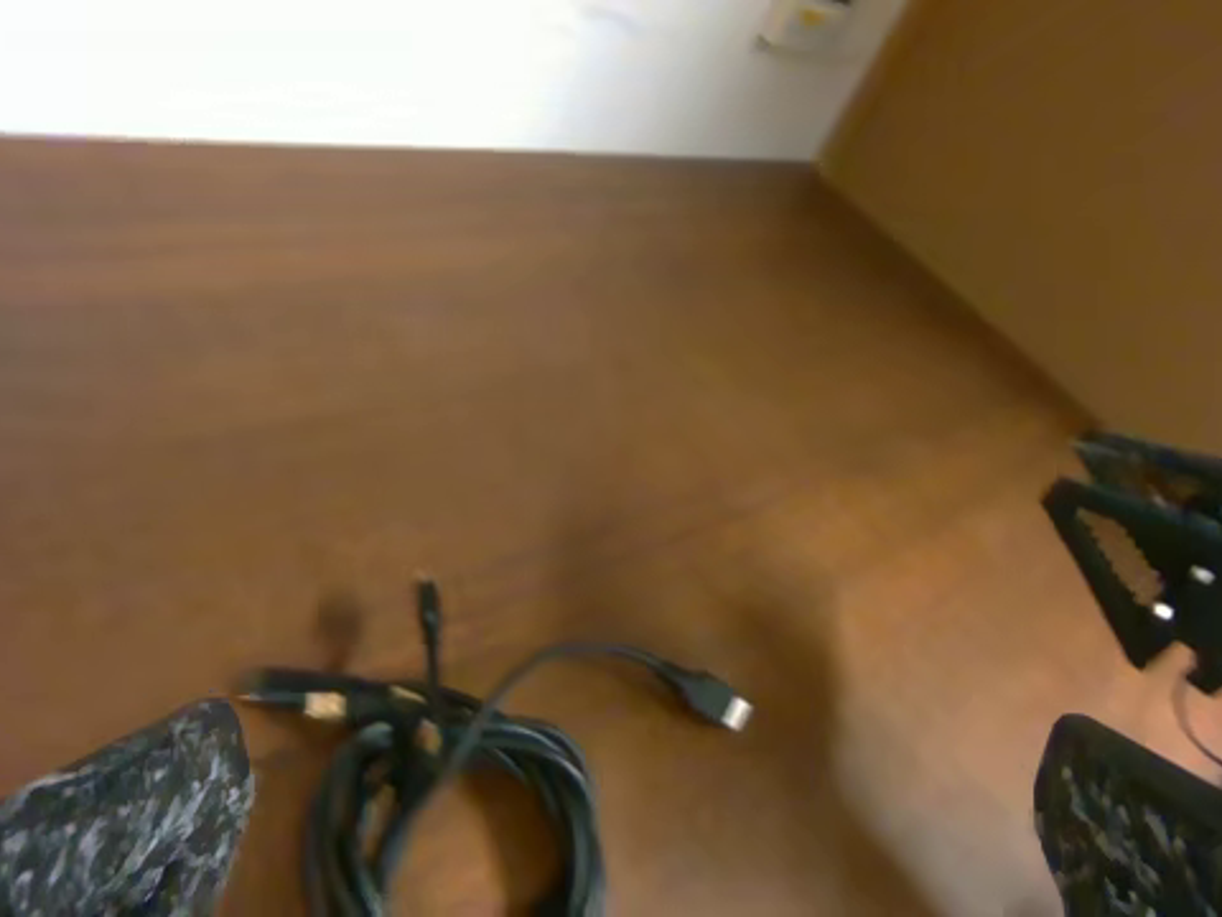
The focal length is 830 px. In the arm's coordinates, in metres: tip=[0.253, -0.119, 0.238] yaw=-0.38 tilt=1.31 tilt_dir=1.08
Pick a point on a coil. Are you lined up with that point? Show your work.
Coil: at (467, 796)
Where the gripper would land if it went straight down: below the picture
Offset right in the picture: about 0.024 m
Offset up in the picture: about 0.111 m
Picture right, in the arm's axes = (cos(yaw), sin(yaw)) = (cos(-0.38), sin(-0.38)) = (0.929, -0.371)
Picture up, in the arm's axes = (-sin(yaw), cos(yaw)) = (0.371, 0.929)
Move = offset right * picture right + offset up * picture up = 0.024 * (0.929, -0.371) + 0.111 * (0.371, 0.929) = (0.063, 0.094) m
Goal = tip + move = (0.253, -0.119) + (0.063, 0.094) = (0.316, -0.025) m
Distance to move = sqrt(0.063^2 + 0.094^2) = 0.113 m
Lined up (within 0.02 m)? 0.113 >= 0.02, so no
